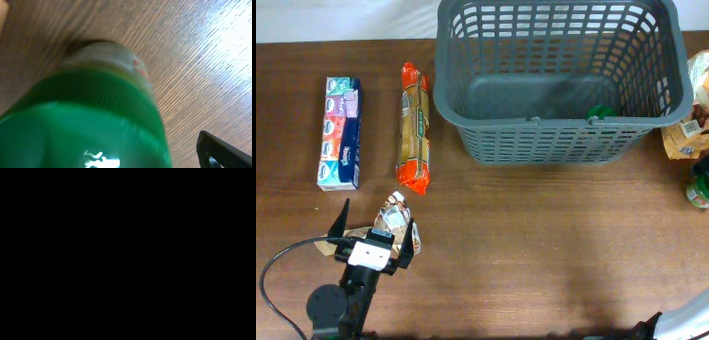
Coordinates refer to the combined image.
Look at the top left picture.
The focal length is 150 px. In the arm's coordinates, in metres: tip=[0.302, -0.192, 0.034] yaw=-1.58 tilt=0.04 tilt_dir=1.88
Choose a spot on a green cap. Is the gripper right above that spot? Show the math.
Green cap: pixel (75, 122)
Going straight down, the gripper lands at: (122, 100)
Gap right in the picture ≈ -0.010 m
Gap up in the picture ≈ 0.044 m (as if seen from straight overhead; perspective puts the point's pixel below the landing spot)
Picture right, in the arm's axes = (cos(yaw), sin(yaw)) = (cos(-1.58), sin(-1.58)) = (-0.009, -1.000)
Picture up, in the arm's axes = (-sin(yaw), cos(yaw)) = (1.000, -0.009)
Move = gap right * picture right + gap up * picture up = -0.010 * (-0.009, -1.000) + 0.044 * (1.000, -0.009) = (0.044, 0.010) m
New position = tip + move = (0.302, -0.192) + (0.044, 0.010) = (0.346, -0.182) m
Distance to move = sqrt(0.044^2 + 0.010^2) = 0.045 m
Lined up (within 0.02 m)? 0.045 >= 0.02, so no
